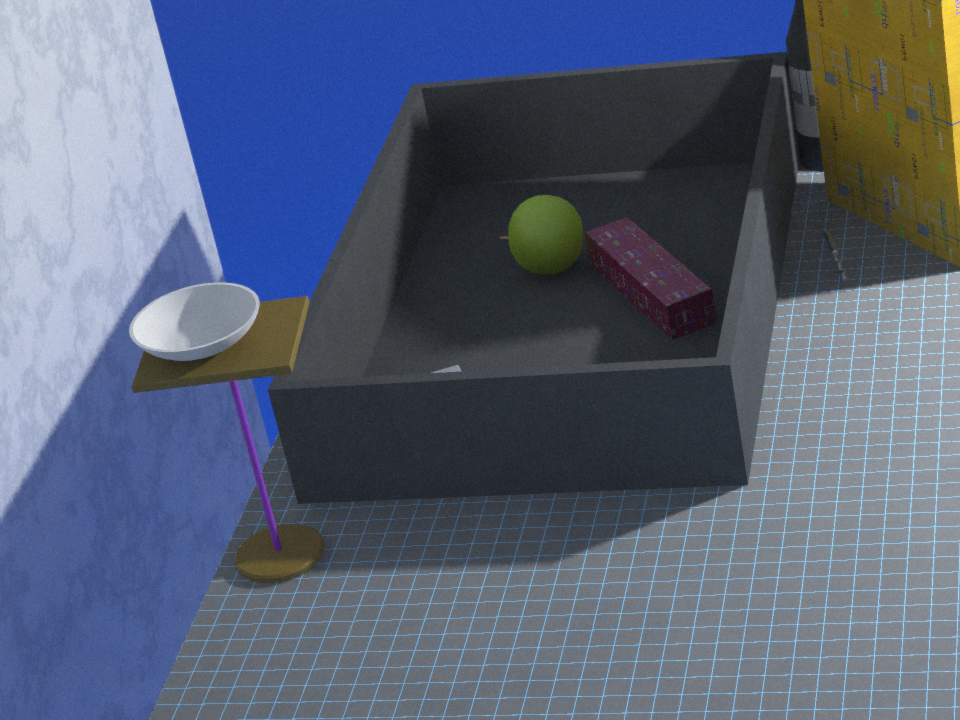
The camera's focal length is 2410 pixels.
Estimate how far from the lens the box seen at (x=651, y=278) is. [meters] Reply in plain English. Approximately 2.28 m.
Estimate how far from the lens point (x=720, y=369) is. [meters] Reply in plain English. Approximately 1.97 m.
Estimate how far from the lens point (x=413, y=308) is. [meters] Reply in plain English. Approximately 2.39 m.
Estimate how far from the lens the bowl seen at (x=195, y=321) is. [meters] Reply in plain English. Approximately 1.98 m.
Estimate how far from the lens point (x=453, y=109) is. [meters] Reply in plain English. Approximately 2.56 m.
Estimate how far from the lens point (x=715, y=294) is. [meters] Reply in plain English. Approximately 2.31 m.
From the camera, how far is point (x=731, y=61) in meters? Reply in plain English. I'd say 2.47 m.
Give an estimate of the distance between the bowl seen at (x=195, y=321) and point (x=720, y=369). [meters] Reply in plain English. I'd say 0.43 m.
